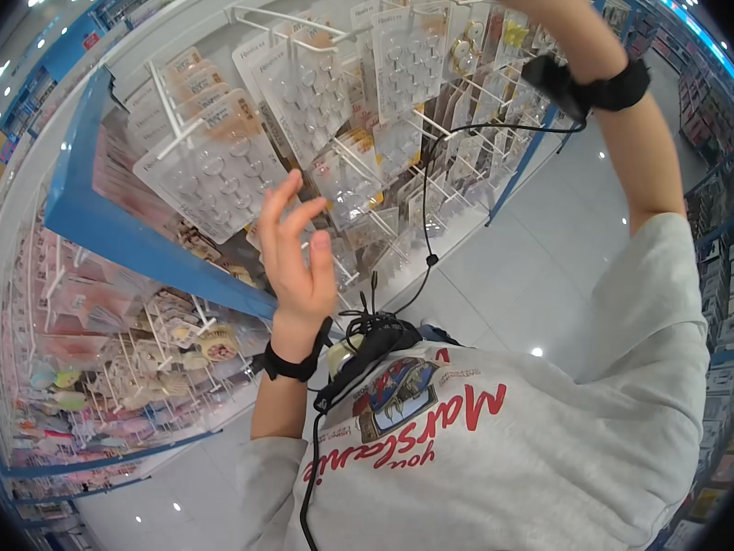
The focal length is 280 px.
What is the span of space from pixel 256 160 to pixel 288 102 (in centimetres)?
8.2

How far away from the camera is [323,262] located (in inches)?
8.75

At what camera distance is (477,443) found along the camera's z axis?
0.589ft

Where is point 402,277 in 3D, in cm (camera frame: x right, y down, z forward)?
(16.1, 1.1, 128.8)

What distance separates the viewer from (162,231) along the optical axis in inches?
14.63

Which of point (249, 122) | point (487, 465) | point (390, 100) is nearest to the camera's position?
point (487, 465)

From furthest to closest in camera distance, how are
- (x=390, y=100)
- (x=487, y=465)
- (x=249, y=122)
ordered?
(x=390, y=100) > (x=249, y=122) > (x=487, y=465)

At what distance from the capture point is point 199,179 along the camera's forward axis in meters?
0.263

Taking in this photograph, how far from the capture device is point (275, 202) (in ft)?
0.675

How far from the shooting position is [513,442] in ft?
0.525

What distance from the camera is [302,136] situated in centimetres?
34.7

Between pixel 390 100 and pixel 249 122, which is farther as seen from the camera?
pixel 390 100

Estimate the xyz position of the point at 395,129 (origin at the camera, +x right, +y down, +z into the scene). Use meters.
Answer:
(0.061, -0.298, 0.519)

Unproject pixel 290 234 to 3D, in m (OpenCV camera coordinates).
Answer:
(-0.056, -0.031, 0.202)

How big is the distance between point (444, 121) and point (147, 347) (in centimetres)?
79.2

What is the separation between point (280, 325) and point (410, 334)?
301mm

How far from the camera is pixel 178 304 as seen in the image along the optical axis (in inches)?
19.00

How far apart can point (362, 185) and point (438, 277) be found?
95.2cm

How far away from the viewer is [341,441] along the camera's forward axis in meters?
0.245

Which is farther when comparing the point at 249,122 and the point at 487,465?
the point at 249,122

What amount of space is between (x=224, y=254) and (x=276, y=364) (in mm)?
354

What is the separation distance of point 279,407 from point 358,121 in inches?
19.91
